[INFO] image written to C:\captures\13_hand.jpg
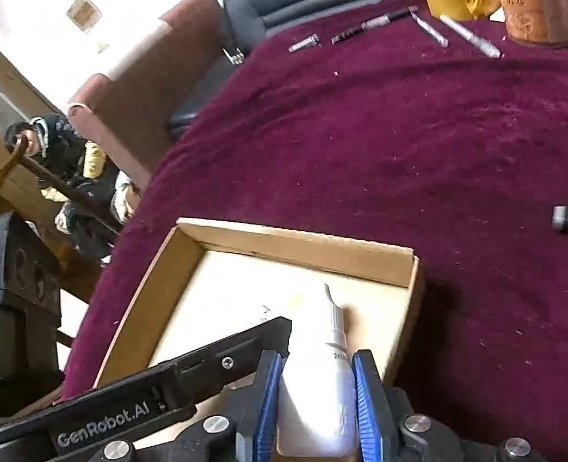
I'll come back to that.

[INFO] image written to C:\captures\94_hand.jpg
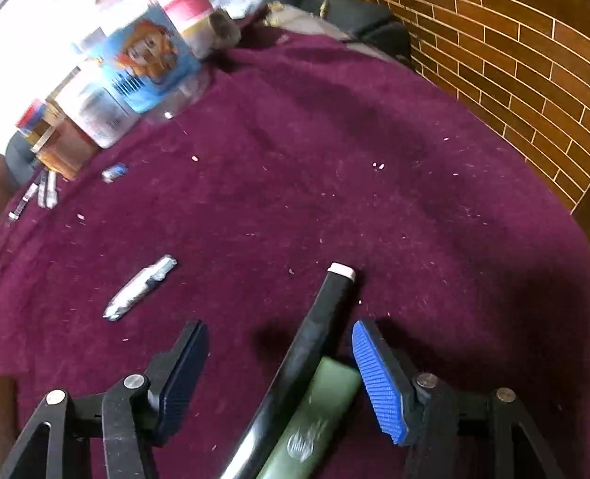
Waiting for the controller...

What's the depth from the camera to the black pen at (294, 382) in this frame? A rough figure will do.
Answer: 11 cm
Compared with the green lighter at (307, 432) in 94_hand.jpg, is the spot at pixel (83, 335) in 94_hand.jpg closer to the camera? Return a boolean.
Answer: False
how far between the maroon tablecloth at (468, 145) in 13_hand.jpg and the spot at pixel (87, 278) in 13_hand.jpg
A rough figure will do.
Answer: 91 cm
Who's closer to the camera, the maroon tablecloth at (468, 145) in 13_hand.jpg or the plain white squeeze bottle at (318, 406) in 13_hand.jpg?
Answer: The plain white squeeze bottle
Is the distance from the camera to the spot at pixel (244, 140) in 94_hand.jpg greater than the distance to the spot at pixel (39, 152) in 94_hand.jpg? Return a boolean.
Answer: False
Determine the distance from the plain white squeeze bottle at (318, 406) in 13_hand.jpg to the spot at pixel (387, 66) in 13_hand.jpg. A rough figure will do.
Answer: 34 cm
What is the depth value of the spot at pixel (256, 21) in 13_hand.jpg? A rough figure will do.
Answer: 129 cm
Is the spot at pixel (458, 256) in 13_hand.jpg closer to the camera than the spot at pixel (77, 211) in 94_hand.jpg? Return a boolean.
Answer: True
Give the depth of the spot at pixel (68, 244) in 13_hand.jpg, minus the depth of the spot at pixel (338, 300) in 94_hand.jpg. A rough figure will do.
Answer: 66 cm
